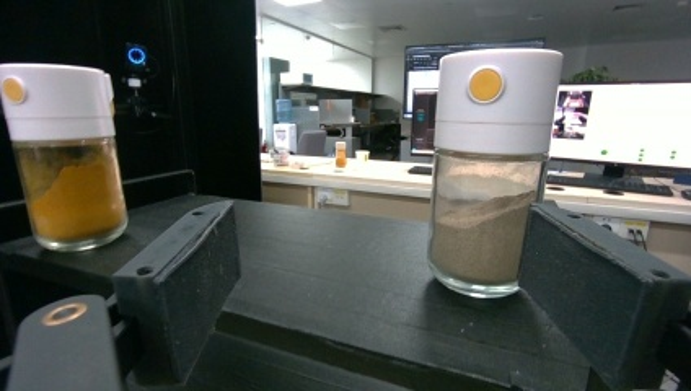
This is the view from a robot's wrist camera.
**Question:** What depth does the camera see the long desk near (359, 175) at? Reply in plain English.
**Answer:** The depth is 1.64 m.

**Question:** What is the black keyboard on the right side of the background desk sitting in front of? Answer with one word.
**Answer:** Monitor

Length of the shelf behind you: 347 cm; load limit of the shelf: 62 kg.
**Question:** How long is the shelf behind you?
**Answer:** 347 cm

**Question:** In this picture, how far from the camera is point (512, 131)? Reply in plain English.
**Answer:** 0.16 m, roughly.

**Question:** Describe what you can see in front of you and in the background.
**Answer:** Two glass jars of powder with white lids stand on a black surface, one at the left and one near the right gripper jaw. Behind them is an office-like room with a long light-coloured desk, computer screens and a green plant.

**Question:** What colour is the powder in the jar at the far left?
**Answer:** Orange-yellow

